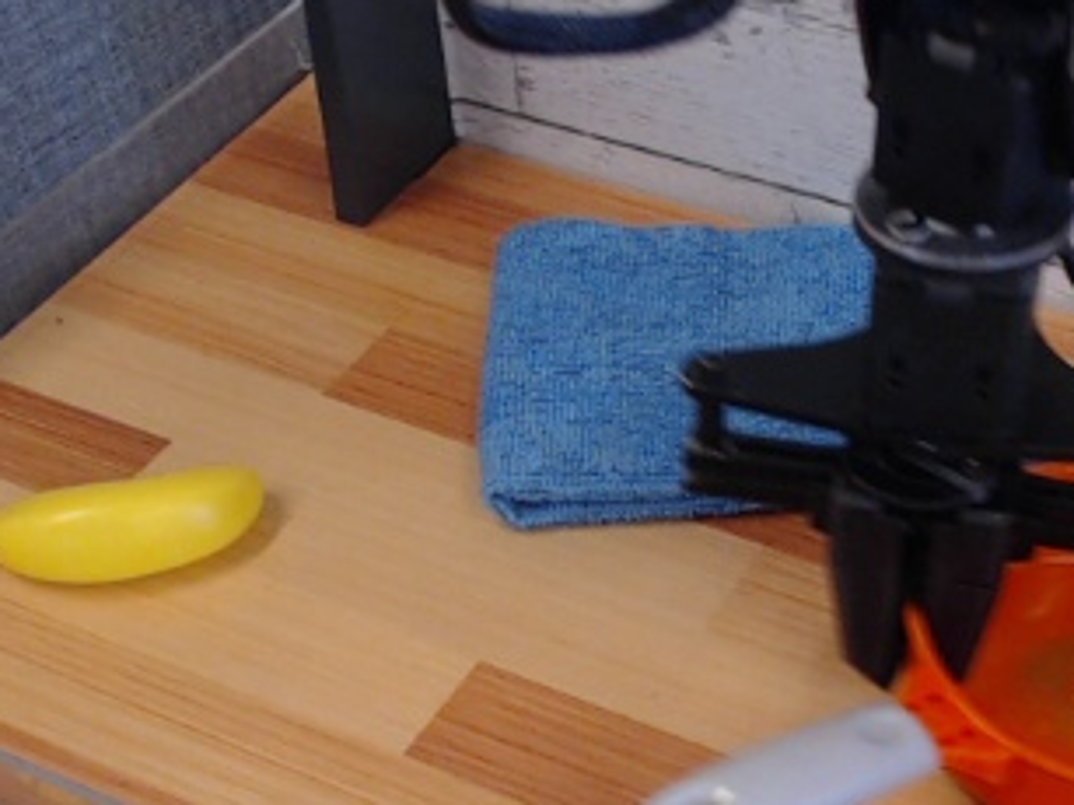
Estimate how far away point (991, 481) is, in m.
0.415
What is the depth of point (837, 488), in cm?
41.4
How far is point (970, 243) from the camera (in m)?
0.370
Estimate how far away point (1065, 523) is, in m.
0.419
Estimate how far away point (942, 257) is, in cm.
36.8
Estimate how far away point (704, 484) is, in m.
0.430
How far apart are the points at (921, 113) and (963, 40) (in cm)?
1.5
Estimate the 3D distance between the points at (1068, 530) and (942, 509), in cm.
2.5
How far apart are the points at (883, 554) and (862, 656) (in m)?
0.029
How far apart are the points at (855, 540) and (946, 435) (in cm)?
3.0
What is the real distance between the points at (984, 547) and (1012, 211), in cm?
7.4
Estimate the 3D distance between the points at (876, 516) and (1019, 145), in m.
0.085
